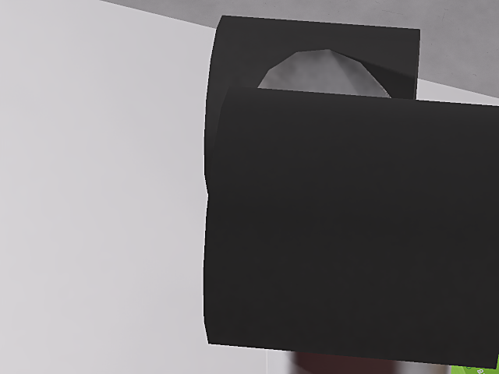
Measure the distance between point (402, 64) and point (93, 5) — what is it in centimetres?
74.8

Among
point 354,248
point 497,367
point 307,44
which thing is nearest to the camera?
point 354,248

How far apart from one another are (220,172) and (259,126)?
0.017 m

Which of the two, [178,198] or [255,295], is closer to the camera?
[255,295]

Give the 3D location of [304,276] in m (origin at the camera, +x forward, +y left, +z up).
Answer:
(0.480, -0.014, -0.023)

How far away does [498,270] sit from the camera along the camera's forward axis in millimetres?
474

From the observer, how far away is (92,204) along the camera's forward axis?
4.257 feet

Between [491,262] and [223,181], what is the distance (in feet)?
0.236

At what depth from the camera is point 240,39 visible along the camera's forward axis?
71.6cm

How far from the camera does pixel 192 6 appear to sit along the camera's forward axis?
2474 mm

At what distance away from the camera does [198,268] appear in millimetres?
1259

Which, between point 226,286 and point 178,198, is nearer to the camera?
point 226,286

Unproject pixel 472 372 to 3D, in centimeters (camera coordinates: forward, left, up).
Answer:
(116.4, -13.9, -11.6)

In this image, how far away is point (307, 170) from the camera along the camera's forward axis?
0.481m

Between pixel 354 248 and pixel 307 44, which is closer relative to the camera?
pixel 354 248

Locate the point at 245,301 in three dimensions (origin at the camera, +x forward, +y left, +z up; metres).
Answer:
(0.487, 0.001, -0.030)

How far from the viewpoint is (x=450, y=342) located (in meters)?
0.487

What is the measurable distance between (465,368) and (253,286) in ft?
2.299

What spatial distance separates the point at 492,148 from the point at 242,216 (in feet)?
0.220

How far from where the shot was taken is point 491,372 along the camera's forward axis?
1.164 metres

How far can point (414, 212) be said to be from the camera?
476 millimetres

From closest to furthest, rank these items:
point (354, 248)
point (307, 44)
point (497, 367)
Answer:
point (354, 248)
point (307, 44)
point (497, 367)

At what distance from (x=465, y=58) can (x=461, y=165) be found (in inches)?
76.36
